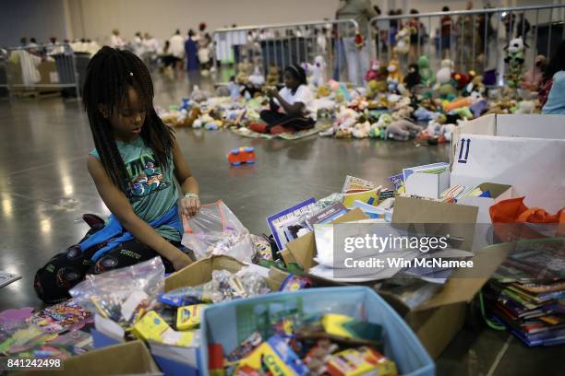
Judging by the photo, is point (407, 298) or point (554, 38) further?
point (554, 38)

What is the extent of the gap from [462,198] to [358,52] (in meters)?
7.17

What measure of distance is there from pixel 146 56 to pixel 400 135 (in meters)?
16.5

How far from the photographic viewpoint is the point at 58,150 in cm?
587

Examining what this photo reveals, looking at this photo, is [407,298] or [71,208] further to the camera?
[71,208]

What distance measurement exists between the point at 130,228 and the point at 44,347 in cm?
59

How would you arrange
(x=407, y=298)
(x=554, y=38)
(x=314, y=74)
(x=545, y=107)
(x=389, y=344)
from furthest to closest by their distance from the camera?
(x=314, y=74) > (x=554, y=38) > (x=545, y=107) > (x=407, y=298) > (x=389, y=344)

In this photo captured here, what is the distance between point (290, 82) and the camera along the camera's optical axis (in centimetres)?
636

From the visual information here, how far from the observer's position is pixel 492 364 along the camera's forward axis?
5.68 ft

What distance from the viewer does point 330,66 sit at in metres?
11.8

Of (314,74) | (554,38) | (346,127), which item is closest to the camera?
(346,127)

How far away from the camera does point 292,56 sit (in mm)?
10828

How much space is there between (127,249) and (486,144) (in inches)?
69.5

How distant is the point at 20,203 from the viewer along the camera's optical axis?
392cm

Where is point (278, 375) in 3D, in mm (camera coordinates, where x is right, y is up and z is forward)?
(-11, -475, 1297)

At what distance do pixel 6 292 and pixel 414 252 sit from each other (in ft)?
6.32

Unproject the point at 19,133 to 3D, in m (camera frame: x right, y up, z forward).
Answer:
(-3.75, 0.78, 7.32)

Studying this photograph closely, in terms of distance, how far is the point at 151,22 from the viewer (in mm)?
23516

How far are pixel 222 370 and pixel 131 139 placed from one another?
1.31 metres

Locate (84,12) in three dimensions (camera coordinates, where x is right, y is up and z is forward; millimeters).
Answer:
(-9589, 8516, 24828)

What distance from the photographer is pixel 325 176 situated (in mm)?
4234

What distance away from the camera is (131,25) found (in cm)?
2389

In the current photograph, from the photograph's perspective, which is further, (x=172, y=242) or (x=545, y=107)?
(x=545, y=107)
